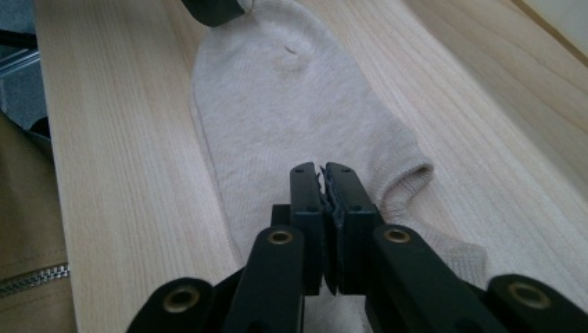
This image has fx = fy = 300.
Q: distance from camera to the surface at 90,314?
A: 12.7 cm
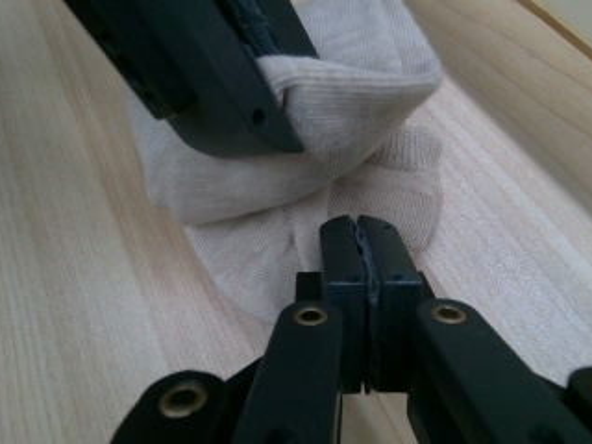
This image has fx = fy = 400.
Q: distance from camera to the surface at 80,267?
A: 12.9 cm
